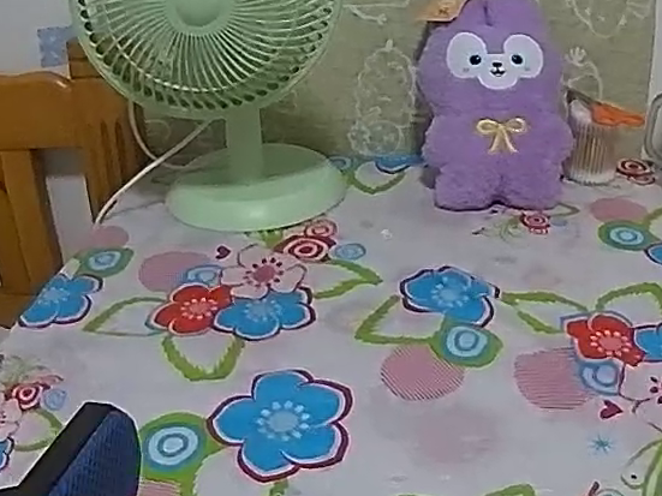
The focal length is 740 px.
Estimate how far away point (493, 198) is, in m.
0.682
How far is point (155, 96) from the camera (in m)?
0.555
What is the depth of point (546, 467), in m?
0.384
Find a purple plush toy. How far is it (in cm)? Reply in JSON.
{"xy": [496, 106], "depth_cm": 66.5}
